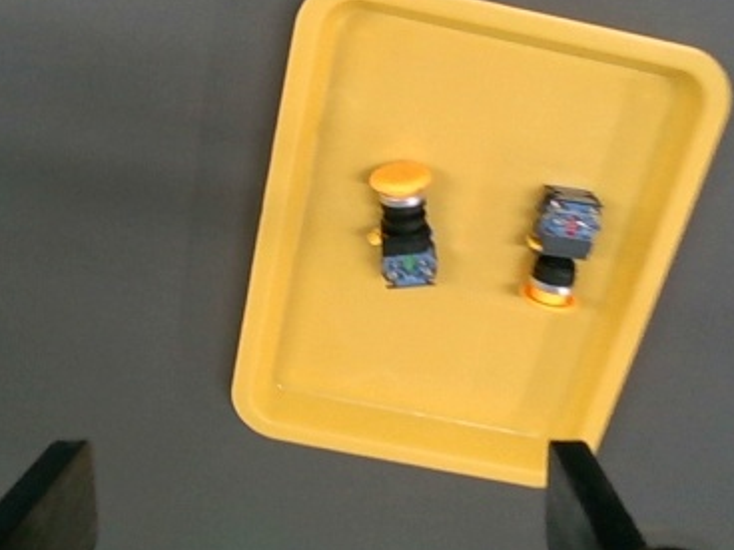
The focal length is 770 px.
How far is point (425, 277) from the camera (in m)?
0.510
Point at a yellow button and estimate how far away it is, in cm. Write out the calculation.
Pixel: (401, 178)
Edge pixels: (369, 180), (429, 180)
Span in the image = 429 - 369 = 60 px
Real span ~ 3.8 cm
Distance = focal length * real span / span in the image = 770 * 3.8 / 60 = 48.8 cm
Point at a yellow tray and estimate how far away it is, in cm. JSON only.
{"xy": [455, 373], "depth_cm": 56.8}
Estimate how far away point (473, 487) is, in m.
0.606
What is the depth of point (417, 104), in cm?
49.6
